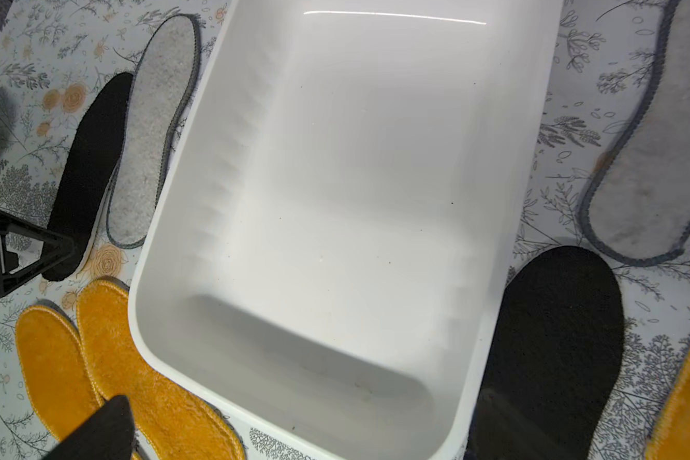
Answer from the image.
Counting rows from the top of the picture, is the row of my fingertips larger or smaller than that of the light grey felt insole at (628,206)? larger
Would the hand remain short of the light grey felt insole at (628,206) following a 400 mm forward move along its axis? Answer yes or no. no
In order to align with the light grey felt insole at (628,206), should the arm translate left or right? right
